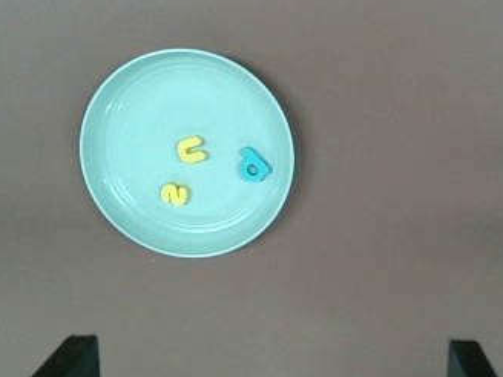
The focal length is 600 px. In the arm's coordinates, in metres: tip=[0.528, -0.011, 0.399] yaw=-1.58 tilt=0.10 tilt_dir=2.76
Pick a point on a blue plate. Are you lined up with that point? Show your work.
Blue plate: pixel (166, 97)
Spot straight below the gripper: (317, 112)
Gap right in the picture ≈ -0.141 m
Gap up in the picture ≈ 0.017 m
Picture right, in the arm's axes = (cos(yaw), sin(yaw)) = (cos(-1.58), sin(-1.58)) = (-0.009, -1.000)
Picture up, in the arm's axes = (-sin(yaw), cos(yaw)) = (1.000, -0.009)
Move = gap right * picture right + gap up * picture up = -0.141 * (-0.009, -1.000) + 0.017 * (1.000, -0.009) = (0.018, 0.141) m
New position = tip + move = (0.528, -0.011) + (0.018, 0.141) = (0.546, 0.130) m
Length of the move = sqrt(0.018^2 + 0.141^2) = 0.142 m
Lined up (within 0.02 m)? 0.142 >= 0.02, so no
